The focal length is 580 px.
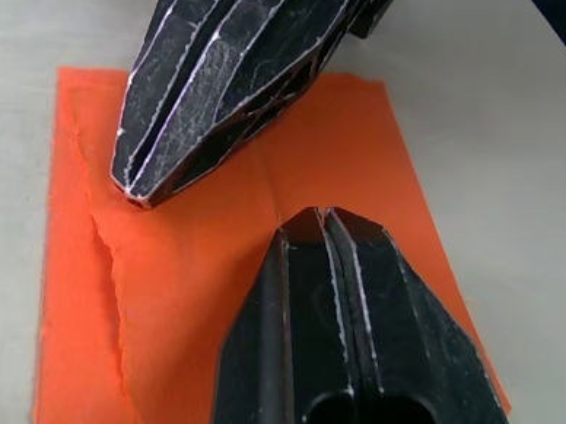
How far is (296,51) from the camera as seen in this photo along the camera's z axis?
0.305 ft

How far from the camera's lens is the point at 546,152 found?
0.15 m

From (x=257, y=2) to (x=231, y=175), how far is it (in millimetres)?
32

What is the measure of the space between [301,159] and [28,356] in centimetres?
6.1

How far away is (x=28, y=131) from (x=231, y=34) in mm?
41

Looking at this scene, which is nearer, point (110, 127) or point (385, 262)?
point (385, 262)

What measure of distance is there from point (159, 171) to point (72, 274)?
21 millimetres

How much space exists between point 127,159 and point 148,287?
0.02m

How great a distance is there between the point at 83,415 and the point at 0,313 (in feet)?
0.07

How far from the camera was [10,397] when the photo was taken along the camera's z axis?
79mm

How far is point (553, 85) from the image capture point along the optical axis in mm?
167

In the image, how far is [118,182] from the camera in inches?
3.73

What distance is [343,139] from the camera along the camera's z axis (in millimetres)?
123

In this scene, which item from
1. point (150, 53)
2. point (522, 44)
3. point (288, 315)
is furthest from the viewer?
point (522, 44)

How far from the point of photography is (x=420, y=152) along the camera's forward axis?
0.13 m

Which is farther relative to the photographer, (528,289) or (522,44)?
(522,44)

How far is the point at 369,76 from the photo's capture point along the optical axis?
138 mm

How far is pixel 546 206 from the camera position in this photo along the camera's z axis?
134mm

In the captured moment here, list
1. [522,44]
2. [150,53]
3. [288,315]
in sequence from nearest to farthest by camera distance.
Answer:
[288,315] → [150,53] → [522,44]

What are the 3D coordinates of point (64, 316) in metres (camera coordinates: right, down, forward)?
(-0.033, 0.016, 0.086)

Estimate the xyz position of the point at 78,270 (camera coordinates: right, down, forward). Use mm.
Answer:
(-32, 9, 90)

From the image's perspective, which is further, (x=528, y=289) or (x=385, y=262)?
(x=528, y=289)

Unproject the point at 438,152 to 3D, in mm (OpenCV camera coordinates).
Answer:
(36, -14, 132)
